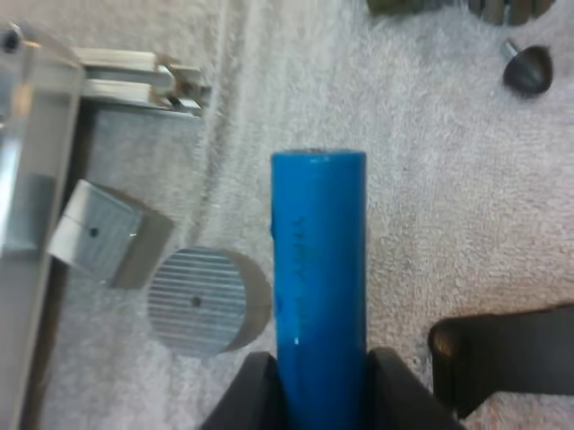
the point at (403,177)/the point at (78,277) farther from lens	the point at (78,277)
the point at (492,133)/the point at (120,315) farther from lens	the point at (120,315)
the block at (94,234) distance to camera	0.26m
